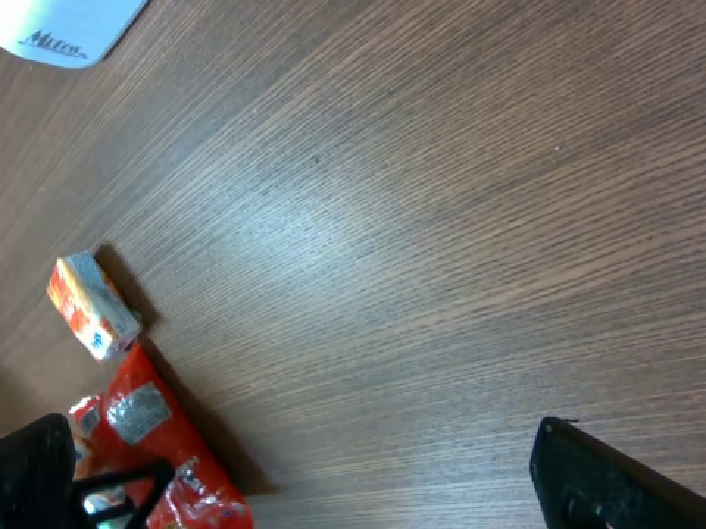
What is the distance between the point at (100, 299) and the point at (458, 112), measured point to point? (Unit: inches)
Around 10.5in.
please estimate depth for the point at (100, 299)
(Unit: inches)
Depth: 12.7in.
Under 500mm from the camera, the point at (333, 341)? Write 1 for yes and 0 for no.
1
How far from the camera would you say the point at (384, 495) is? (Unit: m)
Maybe 0.291m.
